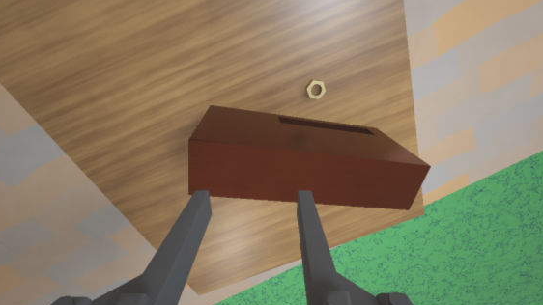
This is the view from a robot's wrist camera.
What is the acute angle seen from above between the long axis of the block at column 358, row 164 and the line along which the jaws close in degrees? 9°
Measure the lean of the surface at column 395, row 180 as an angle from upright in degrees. 90°
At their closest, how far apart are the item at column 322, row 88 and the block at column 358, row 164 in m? 0.022 metres
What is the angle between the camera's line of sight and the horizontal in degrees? 65°
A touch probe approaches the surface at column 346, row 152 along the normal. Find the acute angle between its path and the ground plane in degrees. 1°
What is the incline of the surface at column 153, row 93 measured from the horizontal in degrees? 0°
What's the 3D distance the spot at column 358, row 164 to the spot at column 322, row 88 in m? 0.089 metres
